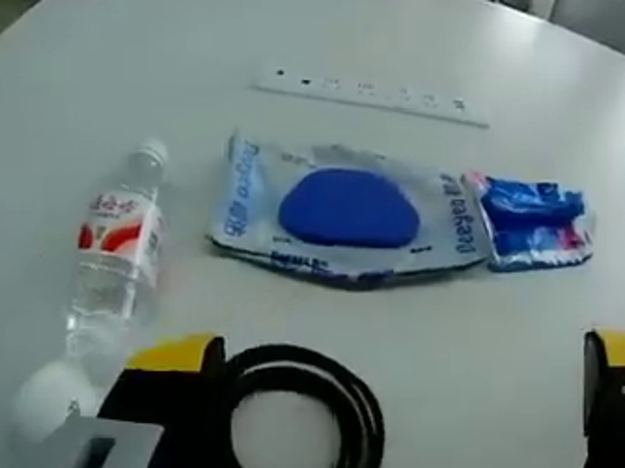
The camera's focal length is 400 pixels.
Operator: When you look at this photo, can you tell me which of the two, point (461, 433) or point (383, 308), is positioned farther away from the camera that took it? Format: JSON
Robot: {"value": "point (383, 308)"}
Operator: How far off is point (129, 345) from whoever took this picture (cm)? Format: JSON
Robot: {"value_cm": 23.0}
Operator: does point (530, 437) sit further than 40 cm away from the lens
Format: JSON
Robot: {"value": false}
